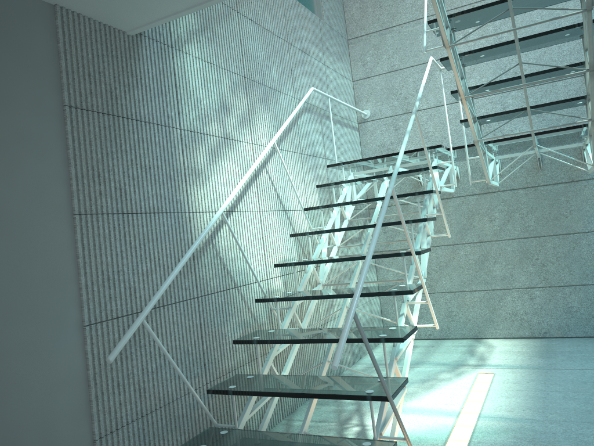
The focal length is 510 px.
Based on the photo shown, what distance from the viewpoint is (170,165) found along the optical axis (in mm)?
2372

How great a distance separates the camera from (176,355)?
225 cm

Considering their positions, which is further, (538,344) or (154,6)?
(538,344)

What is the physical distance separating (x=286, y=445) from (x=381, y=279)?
9.61ft

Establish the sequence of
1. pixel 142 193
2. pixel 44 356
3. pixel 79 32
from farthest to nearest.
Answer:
pixel 142 193
pixel 79 32
pixel 44 356

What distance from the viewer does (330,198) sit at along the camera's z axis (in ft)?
13.1

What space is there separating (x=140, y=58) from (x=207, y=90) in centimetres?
50

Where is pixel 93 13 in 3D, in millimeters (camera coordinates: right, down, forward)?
(-804, -754, 2027)

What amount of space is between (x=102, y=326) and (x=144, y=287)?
0.85ft

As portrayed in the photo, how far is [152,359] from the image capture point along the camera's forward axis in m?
2.11

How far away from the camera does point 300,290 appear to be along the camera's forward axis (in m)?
2.88

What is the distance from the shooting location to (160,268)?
2.23 metres

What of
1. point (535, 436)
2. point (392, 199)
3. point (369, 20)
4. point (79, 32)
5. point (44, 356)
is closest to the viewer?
point (44, 356)

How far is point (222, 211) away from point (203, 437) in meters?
1.01

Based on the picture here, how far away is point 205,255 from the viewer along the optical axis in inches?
99.1

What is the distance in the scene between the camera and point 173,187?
7.77 feet

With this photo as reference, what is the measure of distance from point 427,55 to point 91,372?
3.81 m

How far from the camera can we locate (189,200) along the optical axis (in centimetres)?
247

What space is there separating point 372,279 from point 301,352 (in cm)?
153

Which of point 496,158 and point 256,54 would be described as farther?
point 496,158

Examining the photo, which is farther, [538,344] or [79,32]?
[538,344]

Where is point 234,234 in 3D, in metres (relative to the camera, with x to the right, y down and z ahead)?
(-0.31, 0.15, 2.59)

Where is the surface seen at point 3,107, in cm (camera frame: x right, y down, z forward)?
(-96, -32, 169)
